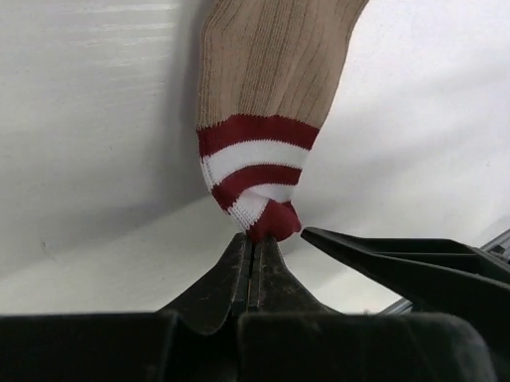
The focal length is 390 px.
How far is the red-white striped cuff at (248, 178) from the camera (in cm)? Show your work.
Physical size ≈ 4.5 cm
Opposite edges: (240, 228), (260, 117)
Size in the image = √((260 - 240)² + (228 - 117)²) = 113 px
Depth = focal length · physical size / size in the image = 390 · 4.5 / 113 = 15.5 cm
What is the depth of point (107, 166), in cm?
13.3
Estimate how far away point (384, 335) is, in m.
0.033
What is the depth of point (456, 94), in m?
0.258
